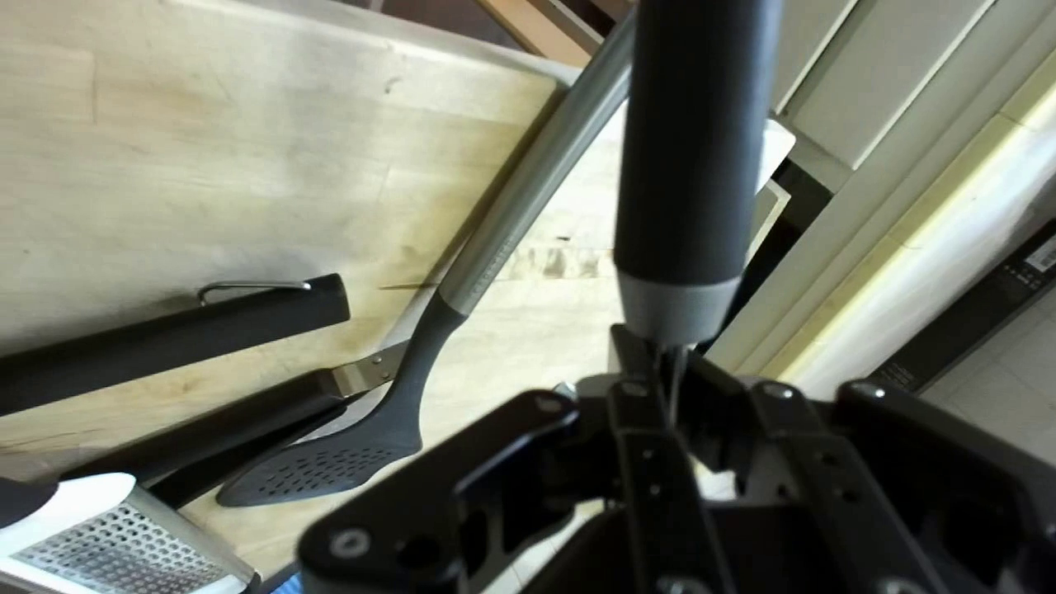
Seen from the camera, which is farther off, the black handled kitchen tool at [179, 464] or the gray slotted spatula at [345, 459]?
the gray slotted spatula

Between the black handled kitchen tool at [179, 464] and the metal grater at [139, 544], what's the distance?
about 58 millimeters

